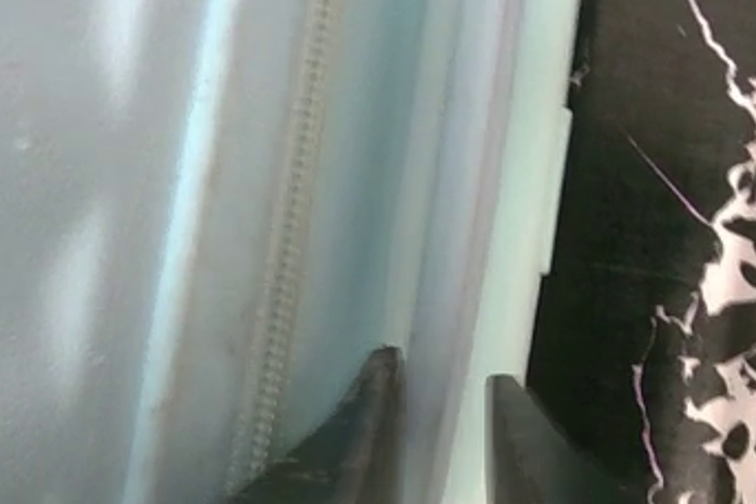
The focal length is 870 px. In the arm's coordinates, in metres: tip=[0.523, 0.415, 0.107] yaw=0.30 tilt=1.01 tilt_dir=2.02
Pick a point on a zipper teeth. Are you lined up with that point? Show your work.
Zipper teeth: at (277, 317)
Going straight down, the gripper lands at: (449, 394)
Error right in the picture ≈ -0.014 m
Error up in the picture ≈ 0.010 m
Picture right, in the arm's axes = (cos(yaw), sin(yaw)) = (cos(0.30), sin(0.30)) = (0.955, 0.296)
Picture up, in the arm's axes = (-sin(yaw), cos(yaw)) = (-0.296, 0.955)
Move = error right * picture right + error up * picture up = -0.014 * (0.955, 0.296) + 0.010 * (-0.296, 0.955) = (-0.016, 0.005) m
Goal = tip + move = (0.523, 0.415) + (-0.016, 0.005) = (0.507, 0.420) m
Length of the move = sqrt((-0.016)^2 + 0.005^2) = 0.017 m
Lined up (within 0.02 m)? 0.017 < 0.02, so yes
